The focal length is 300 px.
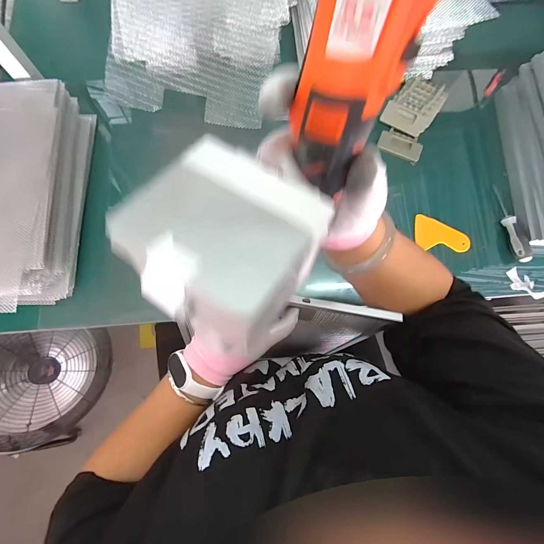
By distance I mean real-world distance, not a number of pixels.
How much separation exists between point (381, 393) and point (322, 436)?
2.55 inches

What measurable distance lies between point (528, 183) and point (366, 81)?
61.9 centimetres

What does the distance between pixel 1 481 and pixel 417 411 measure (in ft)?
6.43

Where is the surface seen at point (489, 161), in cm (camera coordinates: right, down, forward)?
(47.0, -23.8, 65.0)

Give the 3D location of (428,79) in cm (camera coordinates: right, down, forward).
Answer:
(32.8, -40.2, 63.0)

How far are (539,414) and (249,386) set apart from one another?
25.2 centimetres

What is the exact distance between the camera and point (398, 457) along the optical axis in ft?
0.69

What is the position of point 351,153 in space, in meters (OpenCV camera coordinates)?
(0.039, -0.059, 0.149)

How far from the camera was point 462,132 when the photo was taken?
2.397 ft

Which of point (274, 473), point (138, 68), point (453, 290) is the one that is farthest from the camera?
point (138, 68)

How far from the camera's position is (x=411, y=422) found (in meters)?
0.23

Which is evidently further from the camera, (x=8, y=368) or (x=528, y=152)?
(x=8, y=368)

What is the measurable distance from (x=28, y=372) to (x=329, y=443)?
3.228 feet

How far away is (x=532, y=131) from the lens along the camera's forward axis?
54.6 cm

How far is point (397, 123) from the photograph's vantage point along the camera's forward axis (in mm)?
604

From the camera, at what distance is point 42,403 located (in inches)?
34.95

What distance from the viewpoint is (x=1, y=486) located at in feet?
4.51

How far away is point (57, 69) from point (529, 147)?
3.200 ft

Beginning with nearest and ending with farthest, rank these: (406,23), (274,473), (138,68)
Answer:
(406,23)
(274,473)
(138,68)

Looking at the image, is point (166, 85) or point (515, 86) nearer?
point (166, 85)

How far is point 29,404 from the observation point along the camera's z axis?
86.0cm

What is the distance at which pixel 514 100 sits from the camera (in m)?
0.57

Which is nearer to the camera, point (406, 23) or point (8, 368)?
point (406, 23)
